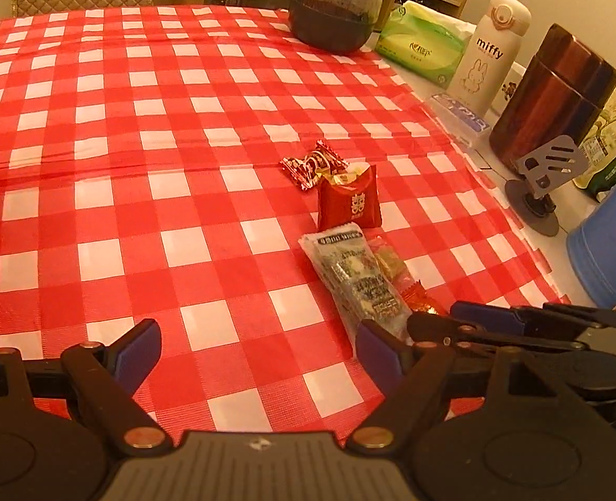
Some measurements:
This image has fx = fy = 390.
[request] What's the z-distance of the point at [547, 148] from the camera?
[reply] 37.8 cm.
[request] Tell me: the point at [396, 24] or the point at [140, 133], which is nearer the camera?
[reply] The point at [140, 133].
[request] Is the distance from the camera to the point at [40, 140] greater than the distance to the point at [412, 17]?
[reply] No.
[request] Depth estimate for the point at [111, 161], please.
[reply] 26.5 cm.
